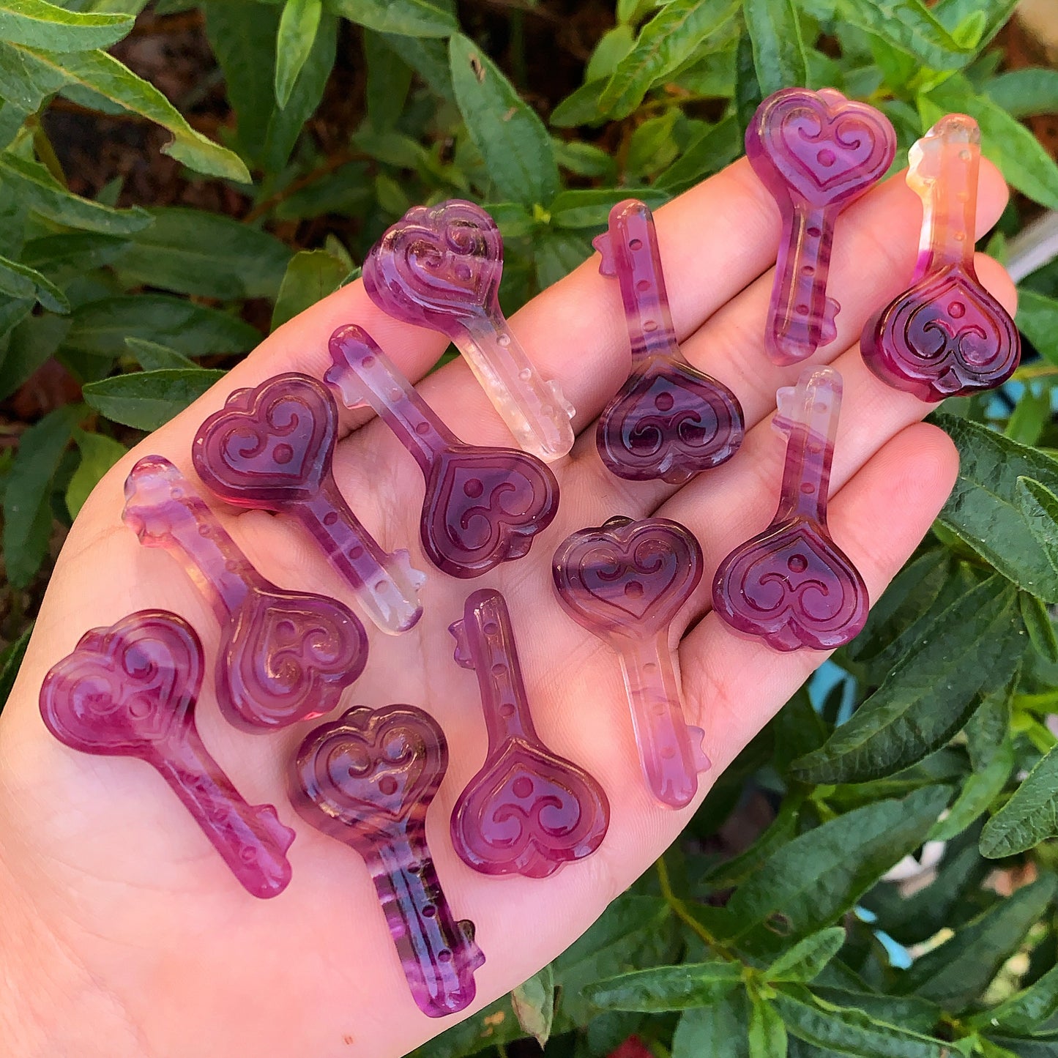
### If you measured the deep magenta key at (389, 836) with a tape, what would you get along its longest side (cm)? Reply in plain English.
End to end, the deep magenta key at (389, 836) spans about 3.9 cm.

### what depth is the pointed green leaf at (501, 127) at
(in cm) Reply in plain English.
The pointed green leaf at (501, 127) sits 20.8 cm from the camera.

